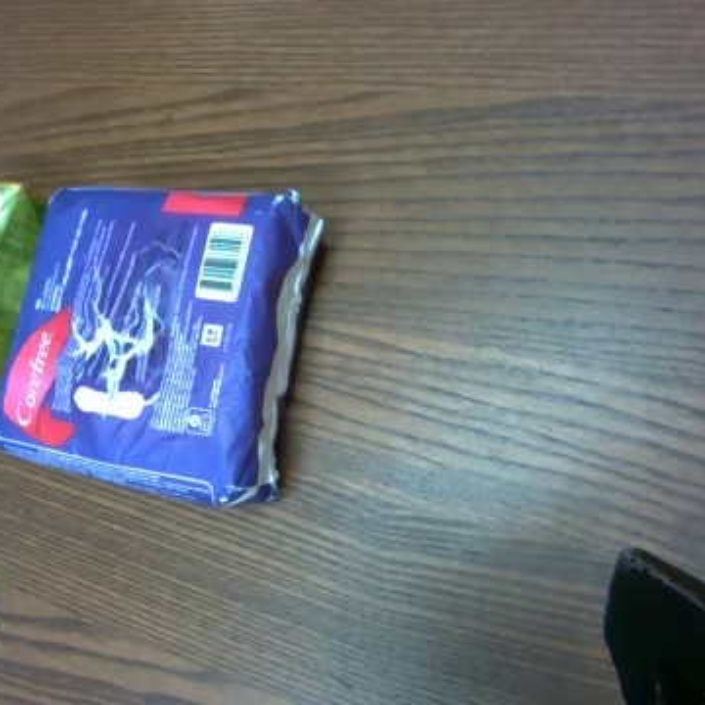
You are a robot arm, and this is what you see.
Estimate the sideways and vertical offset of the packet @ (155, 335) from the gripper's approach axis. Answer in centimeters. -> 5.8 left, 3.1 down
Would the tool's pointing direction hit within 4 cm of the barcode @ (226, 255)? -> Yes.
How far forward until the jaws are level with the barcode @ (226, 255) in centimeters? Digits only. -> 17.8
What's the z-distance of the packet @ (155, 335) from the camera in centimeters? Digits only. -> 25.7
